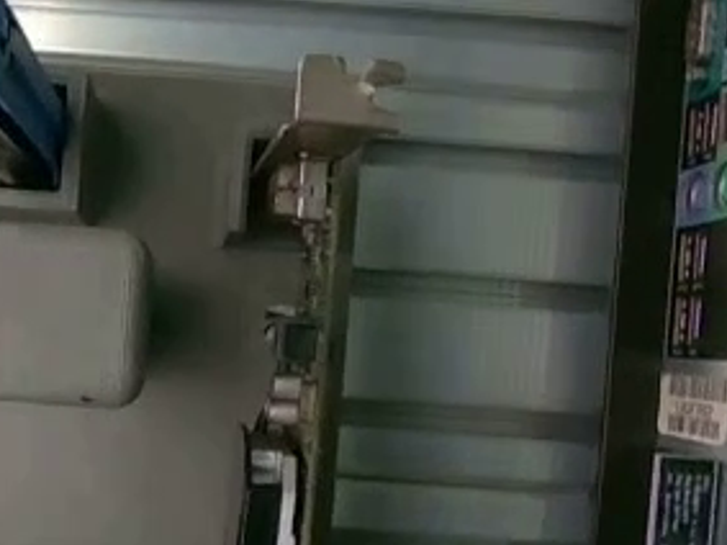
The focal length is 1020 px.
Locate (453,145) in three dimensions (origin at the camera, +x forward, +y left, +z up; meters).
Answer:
(0.318, -0.025, 0.038)

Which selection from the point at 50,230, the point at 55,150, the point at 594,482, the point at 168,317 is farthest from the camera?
the point at 594,482

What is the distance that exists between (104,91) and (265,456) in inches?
5.11

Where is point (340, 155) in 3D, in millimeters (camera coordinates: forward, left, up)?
(221, 6, 25)

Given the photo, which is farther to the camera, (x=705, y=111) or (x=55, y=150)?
(x=705, y=111)

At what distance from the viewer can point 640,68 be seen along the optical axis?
311 millimetres

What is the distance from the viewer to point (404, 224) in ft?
1.031

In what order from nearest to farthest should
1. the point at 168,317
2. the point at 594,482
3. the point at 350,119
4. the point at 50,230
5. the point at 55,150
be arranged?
the point at 50,230, the point at 350,119, the point at 55,150, the point at 168,317, the point at 594,482

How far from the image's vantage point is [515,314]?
31.7 centimetres

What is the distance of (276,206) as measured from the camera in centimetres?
24.6

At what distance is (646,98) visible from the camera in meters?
0.310

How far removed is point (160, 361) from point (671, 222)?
15.2 centimetres

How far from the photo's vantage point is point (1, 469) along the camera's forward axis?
0.935ft

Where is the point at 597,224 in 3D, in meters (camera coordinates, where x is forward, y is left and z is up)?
(0.322, -0.068, 0.013)

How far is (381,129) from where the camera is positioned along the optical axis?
0.190 m

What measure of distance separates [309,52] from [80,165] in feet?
0.289

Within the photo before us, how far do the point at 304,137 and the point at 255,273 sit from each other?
10.6cm

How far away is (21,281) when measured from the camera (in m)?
0.156

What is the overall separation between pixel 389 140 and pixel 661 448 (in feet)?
0.391

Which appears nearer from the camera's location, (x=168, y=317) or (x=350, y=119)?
(x=350, y=119)

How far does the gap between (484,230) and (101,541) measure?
14.8cm

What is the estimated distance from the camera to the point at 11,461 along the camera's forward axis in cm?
28.6

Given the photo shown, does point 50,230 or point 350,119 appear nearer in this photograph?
point 50,230
